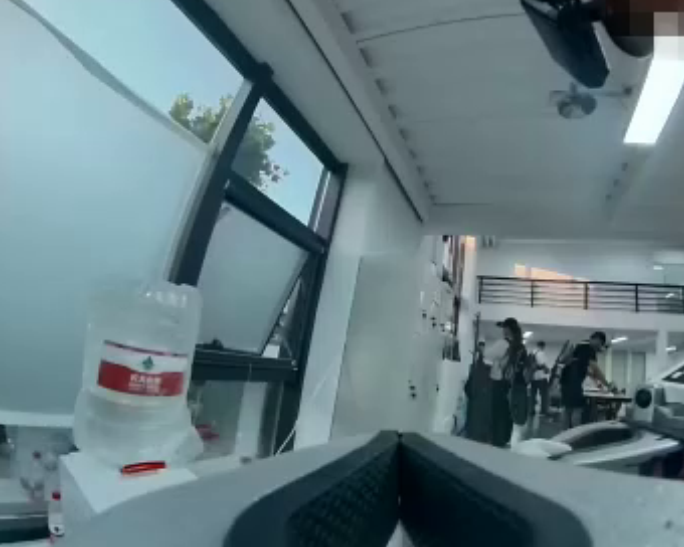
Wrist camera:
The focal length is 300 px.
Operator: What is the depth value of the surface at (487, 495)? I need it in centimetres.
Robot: 5.7 centimetres
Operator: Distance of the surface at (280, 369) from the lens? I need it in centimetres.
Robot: 177.7 centimetres
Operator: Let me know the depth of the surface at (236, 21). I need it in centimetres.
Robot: 125.3 centimetres
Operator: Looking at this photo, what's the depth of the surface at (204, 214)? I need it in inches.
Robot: 50.9 inches
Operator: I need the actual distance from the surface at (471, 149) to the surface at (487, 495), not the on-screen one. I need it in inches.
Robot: 100.5 inches
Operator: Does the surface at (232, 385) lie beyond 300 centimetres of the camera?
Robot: No
